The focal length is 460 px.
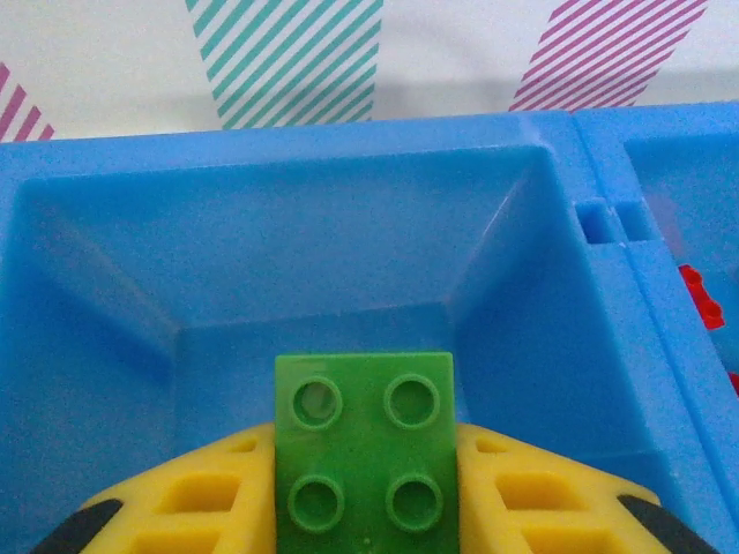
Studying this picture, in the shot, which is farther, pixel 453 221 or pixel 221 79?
pixel 221 79

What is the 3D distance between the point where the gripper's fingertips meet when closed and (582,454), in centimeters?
6.0

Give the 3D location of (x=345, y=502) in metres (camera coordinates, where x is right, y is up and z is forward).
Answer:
(-0.003, -0.037, 0.075)

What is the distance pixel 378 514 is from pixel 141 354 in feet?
0.391

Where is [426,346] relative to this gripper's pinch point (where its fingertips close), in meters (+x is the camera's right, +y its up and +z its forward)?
(0.028, 0.004, 0.114)

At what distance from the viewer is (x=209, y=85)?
9.11 inches

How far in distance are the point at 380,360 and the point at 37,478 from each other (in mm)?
86

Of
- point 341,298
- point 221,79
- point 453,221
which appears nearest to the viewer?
point 453,221

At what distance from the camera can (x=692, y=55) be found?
0.870 ft

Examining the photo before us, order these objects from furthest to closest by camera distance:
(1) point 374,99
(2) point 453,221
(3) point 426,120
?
1. (1) point 374,99
2. (2) point 453,221
3. (3) point 426,120

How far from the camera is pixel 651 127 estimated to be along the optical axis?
0.408ft

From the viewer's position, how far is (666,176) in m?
0.140

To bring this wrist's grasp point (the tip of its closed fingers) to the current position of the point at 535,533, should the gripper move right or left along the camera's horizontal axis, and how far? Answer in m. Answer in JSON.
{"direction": "right", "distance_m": 0.021}

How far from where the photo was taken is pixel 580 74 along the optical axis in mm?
263

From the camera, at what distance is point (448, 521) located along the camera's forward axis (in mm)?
66

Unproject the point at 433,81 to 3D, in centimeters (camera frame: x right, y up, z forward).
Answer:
(3.9, 11.0, 25.2)

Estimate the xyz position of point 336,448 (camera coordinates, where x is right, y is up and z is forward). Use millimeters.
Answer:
(-4, -28, 76)

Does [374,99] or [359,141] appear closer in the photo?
[359,141]

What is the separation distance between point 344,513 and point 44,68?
0.238 m

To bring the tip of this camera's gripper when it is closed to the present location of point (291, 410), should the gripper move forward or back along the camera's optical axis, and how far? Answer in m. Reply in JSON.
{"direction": "back", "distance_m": 0.018}

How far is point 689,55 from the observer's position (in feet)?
0.869

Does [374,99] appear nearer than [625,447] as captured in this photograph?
No

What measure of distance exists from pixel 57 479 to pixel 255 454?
0.221 ft

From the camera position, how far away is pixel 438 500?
2.86 inches

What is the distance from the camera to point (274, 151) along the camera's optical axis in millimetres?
113

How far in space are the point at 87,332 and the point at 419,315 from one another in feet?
0.437

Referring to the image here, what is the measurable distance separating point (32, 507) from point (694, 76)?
0.377 metres
